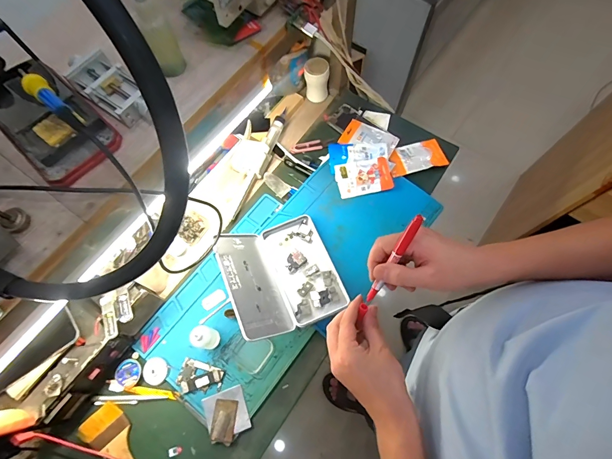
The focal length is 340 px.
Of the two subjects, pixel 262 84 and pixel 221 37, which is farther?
pixel 262 84

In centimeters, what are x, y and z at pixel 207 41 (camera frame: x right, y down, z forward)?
(-13.2, -25.3, 45.1)

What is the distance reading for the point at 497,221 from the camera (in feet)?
4.152

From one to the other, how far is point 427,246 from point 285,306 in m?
0.299

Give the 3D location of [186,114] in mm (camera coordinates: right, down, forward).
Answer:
(-151, -145, 424)

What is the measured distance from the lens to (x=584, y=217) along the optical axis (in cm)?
77.9

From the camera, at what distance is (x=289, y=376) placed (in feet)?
1.895

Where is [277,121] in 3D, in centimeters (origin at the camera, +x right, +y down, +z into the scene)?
(-6.0, -23.0, 72.0)

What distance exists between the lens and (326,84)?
74.5cm

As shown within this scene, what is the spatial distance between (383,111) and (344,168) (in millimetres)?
197

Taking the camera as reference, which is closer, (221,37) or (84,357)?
(221,37)

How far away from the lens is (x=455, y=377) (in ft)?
1.110

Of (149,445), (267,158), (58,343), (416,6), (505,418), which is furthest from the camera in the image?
(416,6)

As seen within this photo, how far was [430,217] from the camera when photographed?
0.663 metres

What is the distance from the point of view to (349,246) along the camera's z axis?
641mm

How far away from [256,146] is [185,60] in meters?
0.264

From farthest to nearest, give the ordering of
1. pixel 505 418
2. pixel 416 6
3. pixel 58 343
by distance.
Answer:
pixel 416 6 → pixel 58 343 → pixel 505 418

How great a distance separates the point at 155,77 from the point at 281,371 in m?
0.506

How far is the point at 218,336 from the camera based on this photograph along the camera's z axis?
0.594m

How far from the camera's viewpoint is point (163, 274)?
0.648 m

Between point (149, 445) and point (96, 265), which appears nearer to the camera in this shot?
point (96, 265)

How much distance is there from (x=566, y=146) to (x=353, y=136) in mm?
864

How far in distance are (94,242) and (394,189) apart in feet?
1.716
